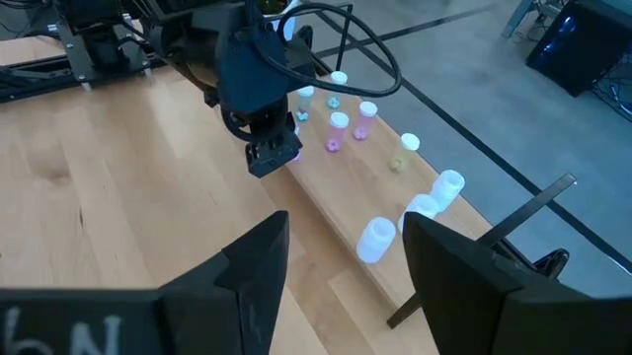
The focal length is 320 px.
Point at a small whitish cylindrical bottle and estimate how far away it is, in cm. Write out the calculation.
Location: (378, 236)
Edge pixels: (363, 233), (387, 247)
Apparent size = √((387 - 363)² + (247 - 233)²) = 28 px
Real size ≈ 3.0 cm
Depth = focal length × real size / apparent size = 320 × 3.0 / 28 = 34.3 cm
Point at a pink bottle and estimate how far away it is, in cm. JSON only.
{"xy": [339, 121], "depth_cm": 45.6}
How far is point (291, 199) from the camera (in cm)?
49.2
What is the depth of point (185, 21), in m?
0.251
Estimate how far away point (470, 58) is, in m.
2.500
